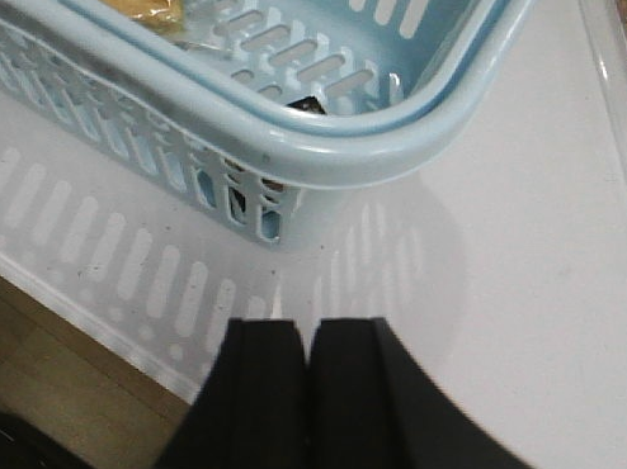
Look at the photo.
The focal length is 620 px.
(1) please estimate depth for the spot at [187, 285]
Reply in plain English.
Solution: The camera is 35.7 cm from the spot at [187, 285].
(2) i need the depth for the spot at [166, 1]
Reply in plain English.
Solution: About 36.1 cm from the camera.
(3) I'm trying to tell which is farther from the camera, the spot at [349, 402] or the spot at [366, 12]. Reply in plain English.
Solution: The spot at [366, 12] sits farther back.
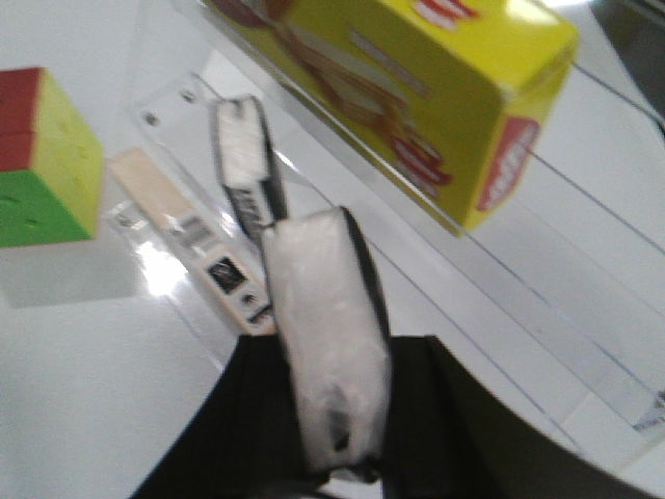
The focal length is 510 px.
(4) please estimate depth for the spot at [639, 247]
Reply in plain English.
Solution: The camera is 39.7 cm from the spot at [639, 247].
(5) i need the depth for the spot at [284, 322]
Reply in plain English.
Solution: About 10.4 cm from the camera.
(6) I'm trying to tell which is farther from the camera, the spot at [176, 343] or the spot at [131, 142]. Reply in plain English.
Solution: The spot at [131, 142] sits farther back.
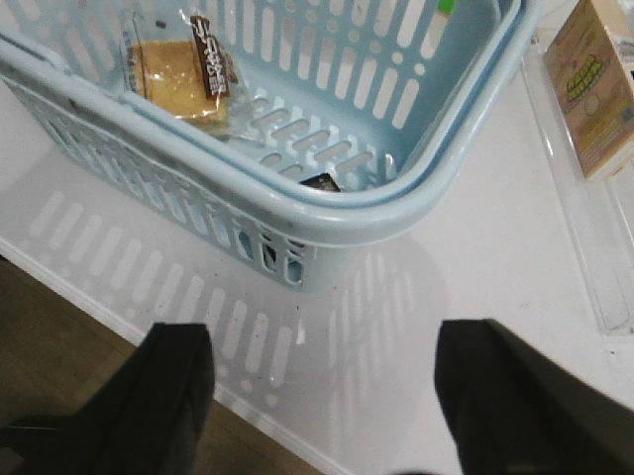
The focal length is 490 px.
(7) please estimate depth for the spot at [328, 187]
Reply in plain English.
Solution: The camera is 37.7 cm from the spot at [328, 187].
(8) i need the depth for the spot at [422, 260]
Reply in plain English.
Solution: About 39.6 cm from the camera.
(9) I'm trying to tell which is farther from the camera, the spot at [83, 170] or the spot at [48, 337]. Reply in plain English.
Solution: The spot at [48, 337] sits farther back.
